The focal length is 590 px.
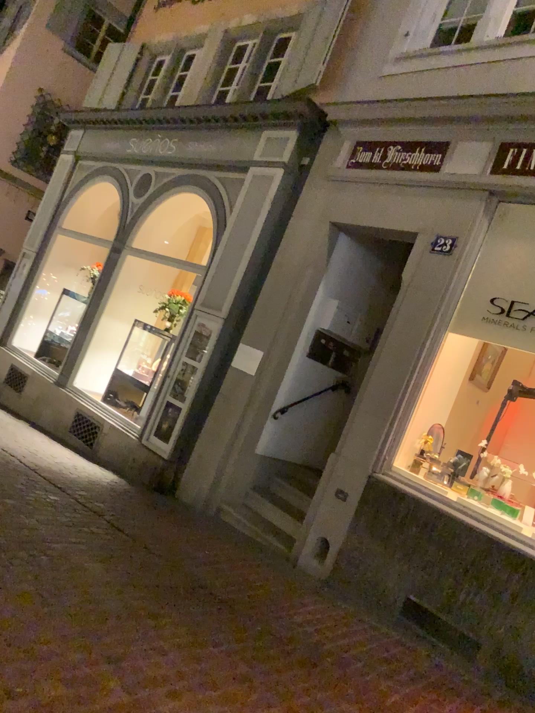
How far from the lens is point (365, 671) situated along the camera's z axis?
3340 mm

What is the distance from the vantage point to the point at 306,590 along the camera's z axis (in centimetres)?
439

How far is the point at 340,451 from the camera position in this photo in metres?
4.93

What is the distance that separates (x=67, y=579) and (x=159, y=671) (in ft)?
2.89

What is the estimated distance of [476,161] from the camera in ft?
15.8

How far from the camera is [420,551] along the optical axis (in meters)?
4.25

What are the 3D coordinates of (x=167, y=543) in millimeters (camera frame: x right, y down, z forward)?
(-760, 1484, 4508)

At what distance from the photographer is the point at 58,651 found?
245 cm

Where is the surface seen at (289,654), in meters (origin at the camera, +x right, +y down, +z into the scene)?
(0.13, 1.68, 3.25)

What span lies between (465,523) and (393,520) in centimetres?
56

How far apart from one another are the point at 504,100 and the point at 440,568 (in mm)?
3556

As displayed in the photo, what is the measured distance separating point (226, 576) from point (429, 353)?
91.5 inches

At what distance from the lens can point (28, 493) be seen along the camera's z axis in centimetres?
450

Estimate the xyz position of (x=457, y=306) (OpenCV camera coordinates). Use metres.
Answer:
(1.53, -0.34, 4.75)

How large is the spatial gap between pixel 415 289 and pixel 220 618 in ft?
9.75

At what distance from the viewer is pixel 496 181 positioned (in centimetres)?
464

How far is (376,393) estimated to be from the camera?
16.0ft
